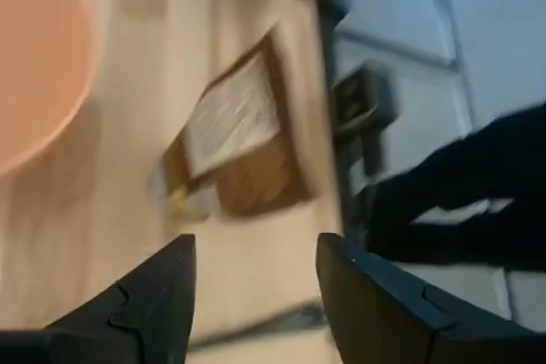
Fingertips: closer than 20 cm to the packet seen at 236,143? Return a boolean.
True
